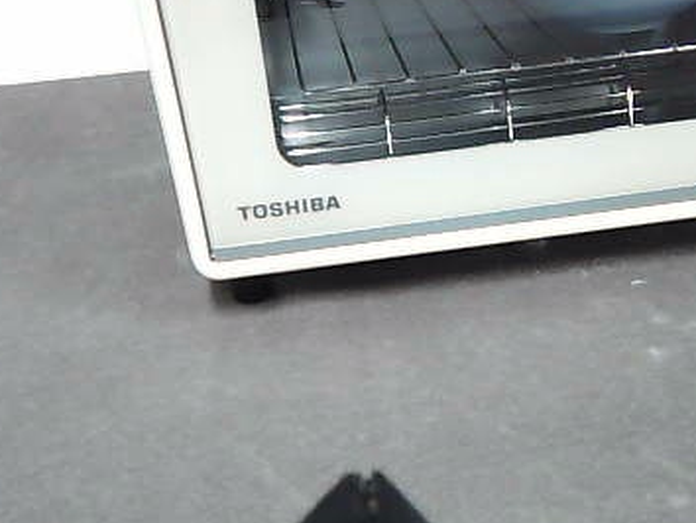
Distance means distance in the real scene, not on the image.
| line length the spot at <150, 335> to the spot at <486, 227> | 151 millimetres |
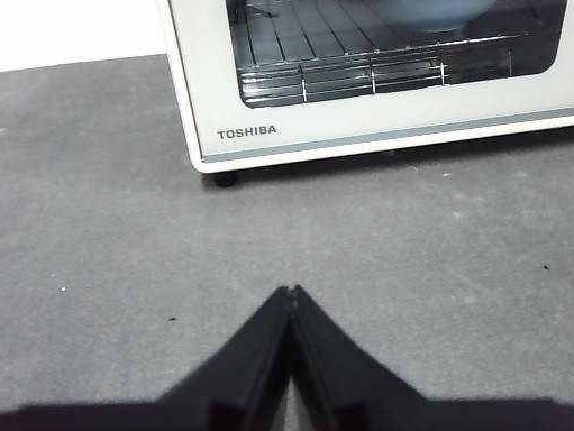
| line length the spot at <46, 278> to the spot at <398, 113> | 261 millimetres |
